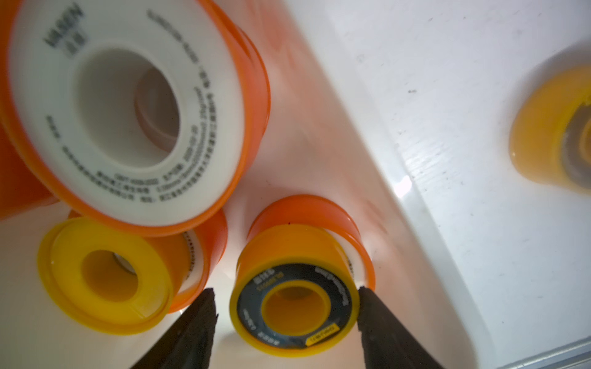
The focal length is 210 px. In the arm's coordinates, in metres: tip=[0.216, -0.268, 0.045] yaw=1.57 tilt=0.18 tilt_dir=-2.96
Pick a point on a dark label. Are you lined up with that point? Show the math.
Dark label: pixel (295, 306)
Where the gripper would land: (292, 299)
Gap right in the picture ≈ 0.001 m
Gap up in the picture ≈ -0.003 m
Picture right, in the arm's axes = (cos(yaw), sin(yaw)) = (cos(1.57), sin(1.57)) = (0.001, 1.000)
Picture up, in the arm's axes = (-sin(yaw), cos(yaw)) = (-1.000, 0.001)
Move = gap right * picture right + gap up * picture up = 0.001 * (0.001, 1.000) + (-0.003) * (-1.000, 0.001) = (0.003, 0.001) m
New position = tip + move = (0.216, -0.268) + (0.003, 0.001) = (0.219, -0.267) m
Length of the move = sqrt(0.003^2 + 0.001^2) = 0.003 m
Lined up (within 0.02 m)? 0.003 < 0.02, so yes
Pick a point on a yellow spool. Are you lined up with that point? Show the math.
Yellow spool: pixel (102, 278)
Where the gripper would land: (292, 299)
Gap right in the picture ≈ -0.088 m
Gap up in the picture ≈ 0.008 m
Picture right, in the arm's axes = (cos(yaw), sin(yaw)) = (cos(1.57), sin(1.57)) = (0.001, 1.000)
Picture up, in the arm's axes = (-sin(yaw), cos(yaw)) = (-1.000, 0.001)
Move = gap right * picture right + gap up * picture up = -0.088 * (0.001, 1.000) + 0.008 * (-1.000, 0.001) = (-0.008, -0.088) m
New position = tip + move = (0.216, -0.268) + (-0.008, -0.088) = (0.208, -0.356) m
Length of the move = sqrt((-0.008)^2 + (-0.088)^2) = 0.088 m
Lined up (within 0.02 m)? 0.088 >= 0.02, so no
